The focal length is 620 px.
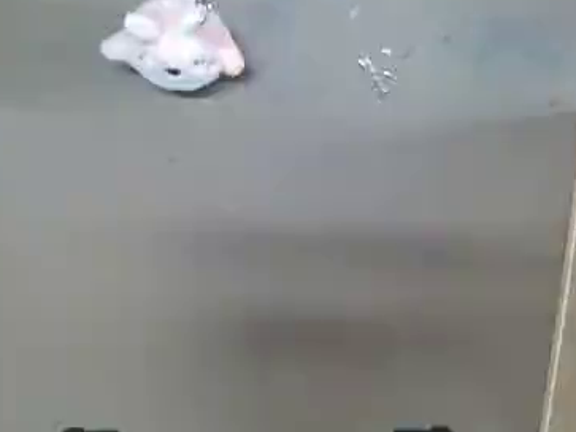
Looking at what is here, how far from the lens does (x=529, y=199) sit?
21.31 inches

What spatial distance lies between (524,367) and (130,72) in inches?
17.64

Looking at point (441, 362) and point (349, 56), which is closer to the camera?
point (349, 56)

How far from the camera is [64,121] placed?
1.802ft

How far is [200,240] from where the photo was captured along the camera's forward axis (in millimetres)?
561

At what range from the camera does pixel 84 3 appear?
0.533 m

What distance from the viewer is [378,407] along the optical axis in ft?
1.900

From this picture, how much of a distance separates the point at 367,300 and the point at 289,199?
11.8 centimetres

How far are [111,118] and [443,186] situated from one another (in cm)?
29.8

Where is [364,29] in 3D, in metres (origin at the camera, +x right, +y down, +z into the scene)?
(0.064, -0.157, 0.525)

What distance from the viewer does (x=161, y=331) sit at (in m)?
0.576

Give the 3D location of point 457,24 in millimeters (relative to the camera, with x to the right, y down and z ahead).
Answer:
(143, -160, 521)

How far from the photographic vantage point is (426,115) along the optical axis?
1.752ft

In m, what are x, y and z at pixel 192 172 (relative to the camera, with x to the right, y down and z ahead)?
(-0.084, -0.038, 0.551)

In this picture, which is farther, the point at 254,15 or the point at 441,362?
the point at 441,362

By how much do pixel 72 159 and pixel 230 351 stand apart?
227 mm

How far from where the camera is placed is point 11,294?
0.577 metres

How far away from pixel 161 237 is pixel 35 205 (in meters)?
0.118

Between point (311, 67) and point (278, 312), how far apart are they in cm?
22.1

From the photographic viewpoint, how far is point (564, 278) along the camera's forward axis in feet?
1.806

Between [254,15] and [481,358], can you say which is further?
[481,358]
